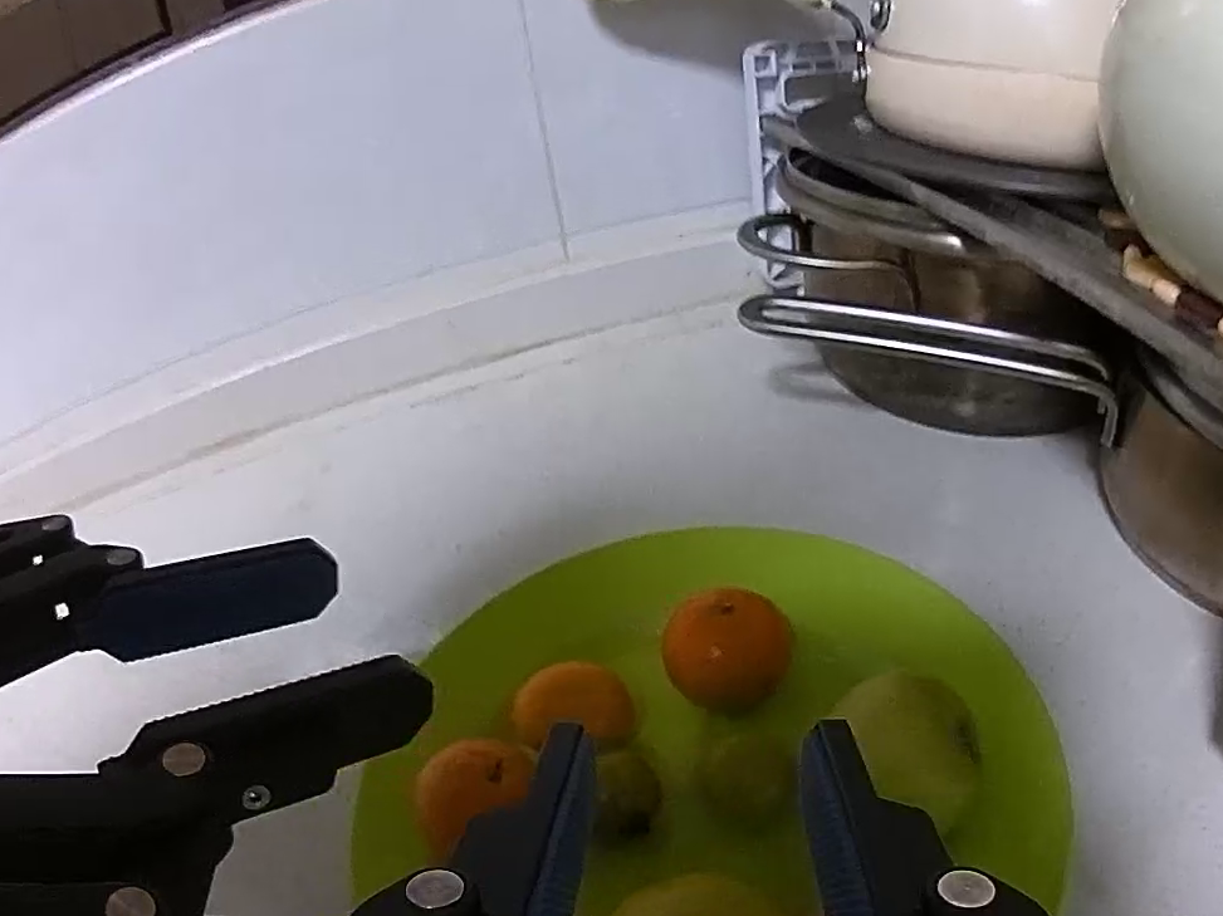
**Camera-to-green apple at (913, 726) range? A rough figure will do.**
195mm.

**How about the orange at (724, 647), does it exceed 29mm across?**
Yep.

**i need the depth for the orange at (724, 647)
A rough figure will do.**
238mm.

